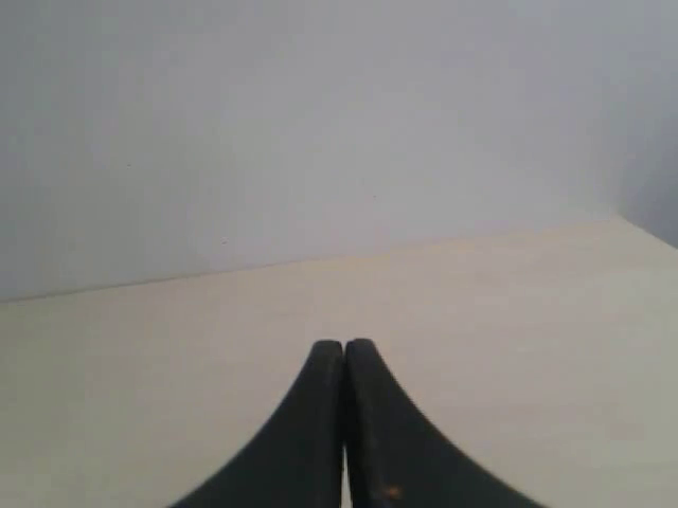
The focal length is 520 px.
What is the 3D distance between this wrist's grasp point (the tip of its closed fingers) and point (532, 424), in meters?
0.328

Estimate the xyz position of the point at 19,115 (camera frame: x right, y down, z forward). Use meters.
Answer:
(-0.371, -0.139, 0.616)

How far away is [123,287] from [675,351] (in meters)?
0.624

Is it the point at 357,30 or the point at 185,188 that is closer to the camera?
the point at 357,30

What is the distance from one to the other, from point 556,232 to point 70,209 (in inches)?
25.00

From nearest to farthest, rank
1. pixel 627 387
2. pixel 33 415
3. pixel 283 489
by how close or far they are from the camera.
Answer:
1. pixel 283 489
2. pixel 627 387
3. pixel 33 415

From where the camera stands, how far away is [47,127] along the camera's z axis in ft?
2.047

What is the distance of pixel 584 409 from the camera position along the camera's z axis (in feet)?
1.316

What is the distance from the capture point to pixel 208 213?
68.1 centimetres

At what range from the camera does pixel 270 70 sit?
601 mm

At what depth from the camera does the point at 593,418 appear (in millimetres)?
391

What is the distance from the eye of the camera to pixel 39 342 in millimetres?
591

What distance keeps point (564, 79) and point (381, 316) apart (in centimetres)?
35.3

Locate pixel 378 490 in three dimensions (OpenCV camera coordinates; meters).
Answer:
(0.005, 0.031, 0.064)

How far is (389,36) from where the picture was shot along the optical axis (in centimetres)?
58.9

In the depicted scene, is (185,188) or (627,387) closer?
(627,387)

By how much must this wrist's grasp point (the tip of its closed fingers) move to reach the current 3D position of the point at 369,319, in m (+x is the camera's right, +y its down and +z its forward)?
(0.032, 0.056, 0.437)

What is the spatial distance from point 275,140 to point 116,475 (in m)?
0.394

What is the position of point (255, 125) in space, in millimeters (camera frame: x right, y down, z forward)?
(-98, -132, 629)

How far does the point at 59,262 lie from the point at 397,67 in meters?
0.506

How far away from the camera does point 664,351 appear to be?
45.0cm

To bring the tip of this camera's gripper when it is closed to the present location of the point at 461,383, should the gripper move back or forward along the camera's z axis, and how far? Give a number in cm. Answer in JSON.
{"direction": "forward", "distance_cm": 32.5}

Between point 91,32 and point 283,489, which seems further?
point 91,32

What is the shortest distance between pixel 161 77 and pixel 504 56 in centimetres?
39.4

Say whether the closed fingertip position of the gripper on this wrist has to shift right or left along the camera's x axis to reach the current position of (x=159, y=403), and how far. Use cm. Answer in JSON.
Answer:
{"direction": "left", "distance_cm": 16.1}

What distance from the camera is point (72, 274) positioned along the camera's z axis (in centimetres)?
71.0

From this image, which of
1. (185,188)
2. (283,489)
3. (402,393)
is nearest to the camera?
(283,489)
